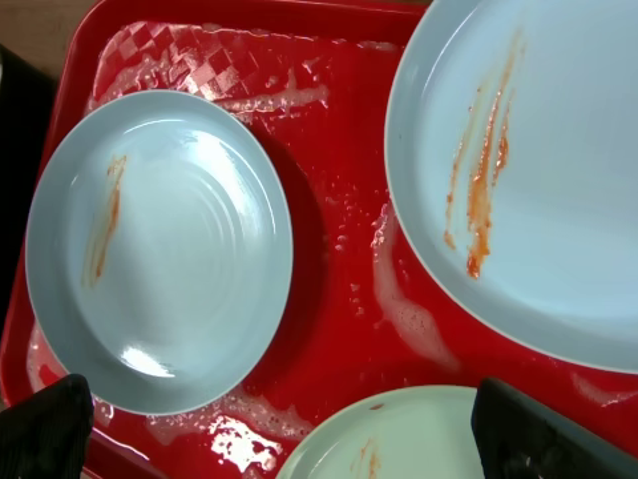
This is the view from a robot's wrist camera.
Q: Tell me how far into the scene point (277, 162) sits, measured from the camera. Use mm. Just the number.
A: 240
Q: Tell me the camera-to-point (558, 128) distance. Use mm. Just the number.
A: 194
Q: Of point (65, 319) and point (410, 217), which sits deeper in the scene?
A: point (65, 319)
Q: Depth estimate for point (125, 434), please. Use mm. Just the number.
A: 262
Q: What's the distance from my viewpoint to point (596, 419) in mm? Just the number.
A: 196
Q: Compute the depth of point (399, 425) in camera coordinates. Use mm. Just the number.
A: 209
